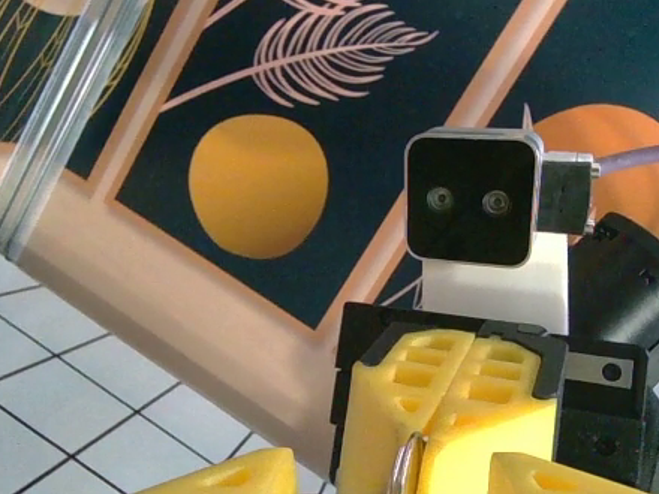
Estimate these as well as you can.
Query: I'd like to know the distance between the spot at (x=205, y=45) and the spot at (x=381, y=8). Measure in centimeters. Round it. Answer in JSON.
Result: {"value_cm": 22}
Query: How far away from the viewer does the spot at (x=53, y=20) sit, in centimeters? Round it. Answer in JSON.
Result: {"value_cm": 70}
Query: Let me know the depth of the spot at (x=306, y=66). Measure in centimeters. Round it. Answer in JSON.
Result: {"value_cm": 71}
